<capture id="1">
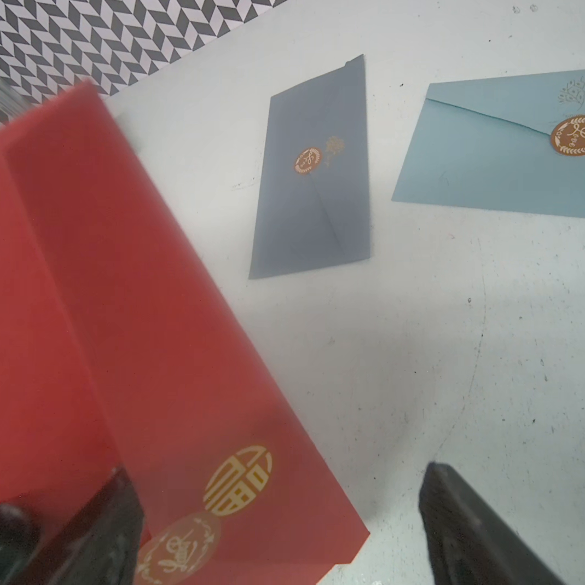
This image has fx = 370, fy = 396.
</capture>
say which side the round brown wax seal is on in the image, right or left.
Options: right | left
right
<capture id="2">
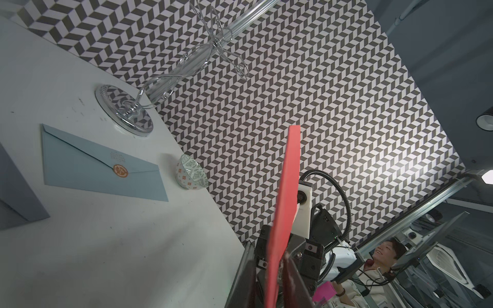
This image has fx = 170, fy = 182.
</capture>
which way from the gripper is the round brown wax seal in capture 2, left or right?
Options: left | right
left
